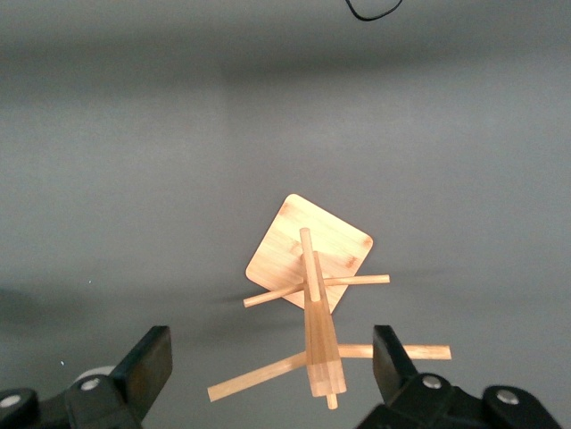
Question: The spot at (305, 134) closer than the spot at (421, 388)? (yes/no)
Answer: no

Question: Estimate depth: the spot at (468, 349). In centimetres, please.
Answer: 59.8 cm

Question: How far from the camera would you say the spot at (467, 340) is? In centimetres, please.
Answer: 59.6 cm

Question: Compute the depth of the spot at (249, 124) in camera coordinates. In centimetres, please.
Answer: 56.5 cm

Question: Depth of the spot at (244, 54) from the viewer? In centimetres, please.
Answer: 55.4 cm

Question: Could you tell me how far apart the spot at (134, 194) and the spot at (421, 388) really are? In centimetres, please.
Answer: 57.1 cm

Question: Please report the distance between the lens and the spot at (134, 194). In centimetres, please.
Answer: 58.0 cm

